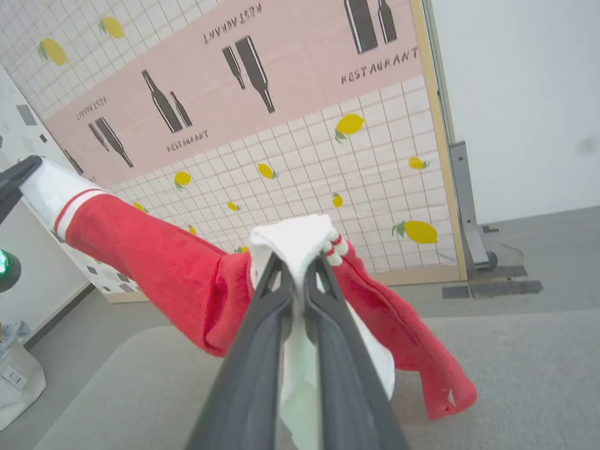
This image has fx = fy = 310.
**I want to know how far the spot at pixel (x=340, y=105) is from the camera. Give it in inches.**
Approx. 30.7 inches.

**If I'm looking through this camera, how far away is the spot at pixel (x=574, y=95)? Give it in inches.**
Approx. 30.5 inches.

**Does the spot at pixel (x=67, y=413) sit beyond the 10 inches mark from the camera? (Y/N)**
Y.

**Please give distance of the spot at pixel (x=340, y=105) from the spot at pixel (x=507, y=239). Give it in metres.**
Approx. 0.700 metres.

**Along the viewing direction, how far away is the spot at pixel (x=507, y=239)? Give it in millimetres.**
Approx. 1010 millimetres.

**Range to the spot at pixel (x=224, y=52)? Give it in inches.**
Approx. 30.8 inches.

